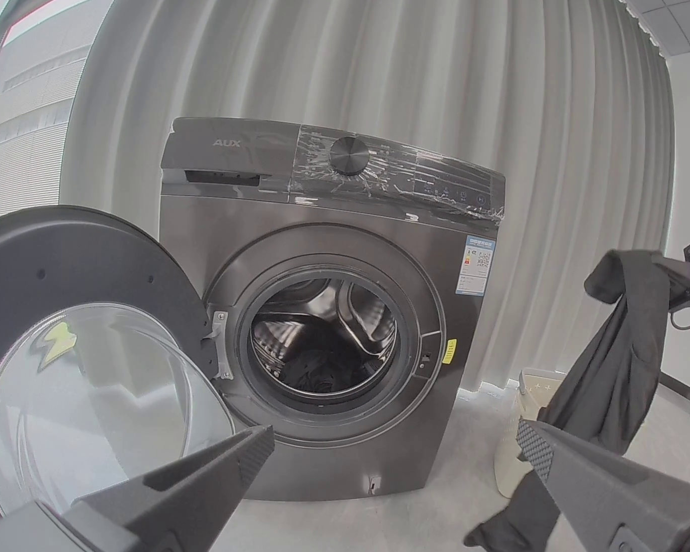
Prompt: If you measured from the camera, would the drum at (316, 367) or the spot at (363, 441) be closer?
Response: spot at (363, 441)

Prompt: Which has the larger depth value, the spot at (434, 344) or the spot at (527, 162)?
Response: spot at (527, 162)

Prompt: Verify: the spot at (309, 405) has smaller depth from the camera than the spot at (511, 320).
Response: Yes.

Prompt: how far is it the drum at (316, 367) to the spot at (599, 215)
In cm, please. Leave out the unit.
Response: 149.9

Prompt: Need depth of the spot at (599, 215) from the camera. In cm, please. Leave out the unit.
Response: 93.2

Prompt: How far is the spot at (516, 297) from me, looking through this camera? In cm, please. Leave out the unit.
Response: 99.8

